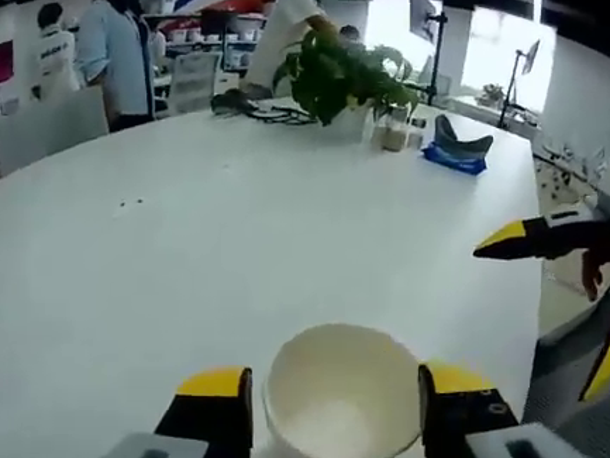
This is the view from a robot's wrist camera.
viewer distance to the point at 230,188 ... 51.8 cm
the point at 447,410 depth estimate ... 6.7 cm
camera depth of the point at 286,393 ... 10.5 cm
